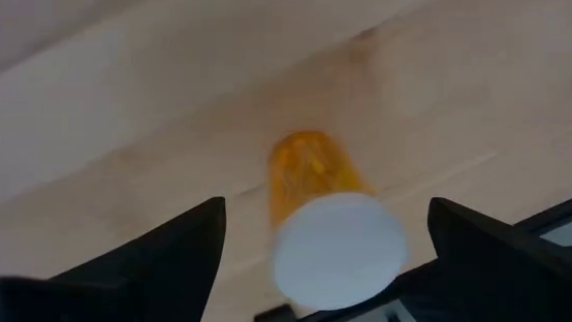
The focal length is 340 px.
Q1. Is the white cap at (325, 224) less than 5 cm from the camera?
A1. no

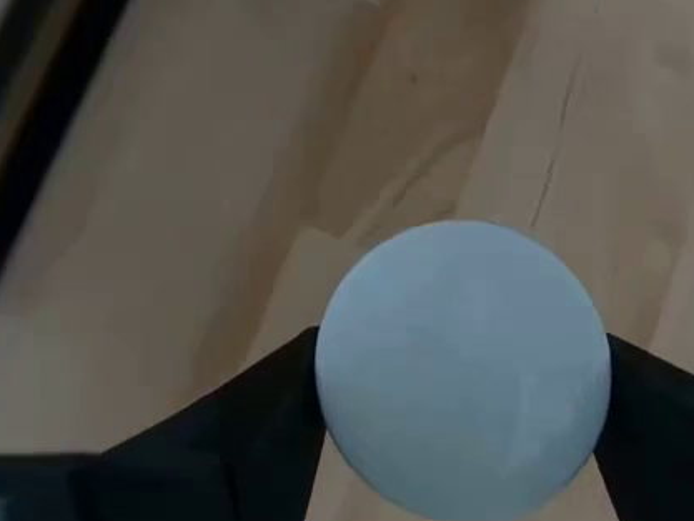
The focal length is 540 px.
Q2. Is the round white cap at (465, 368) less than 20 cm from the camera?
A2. yes

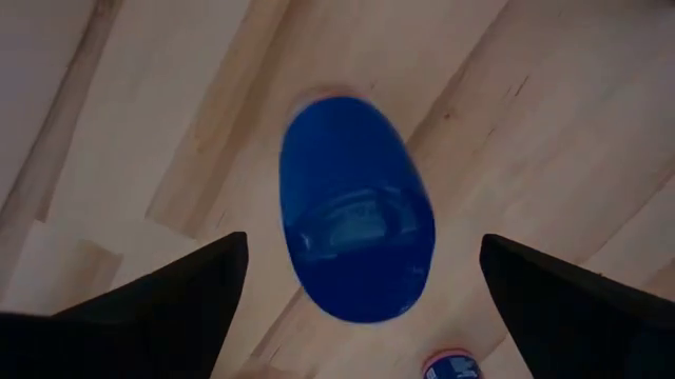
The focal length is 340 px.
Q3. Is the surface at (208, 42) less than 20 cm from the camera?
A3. yes

